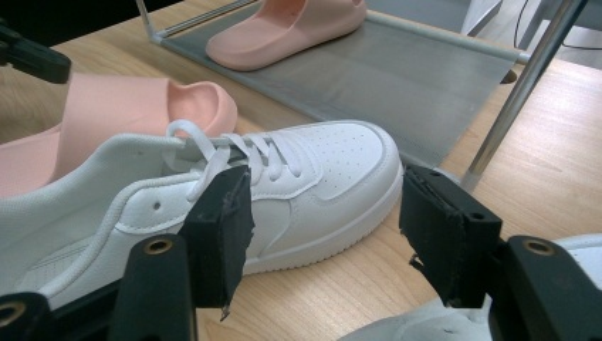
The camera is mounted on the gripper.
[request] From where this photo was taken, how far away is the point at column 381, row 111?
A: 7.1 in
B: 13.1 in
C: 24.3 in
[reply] B
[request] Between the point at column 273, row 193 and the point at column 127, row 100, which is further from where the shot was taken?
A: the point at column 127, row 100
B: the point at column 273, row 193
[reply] A
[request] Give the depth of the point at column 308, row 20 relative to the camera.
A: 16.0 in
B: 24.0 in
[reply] A
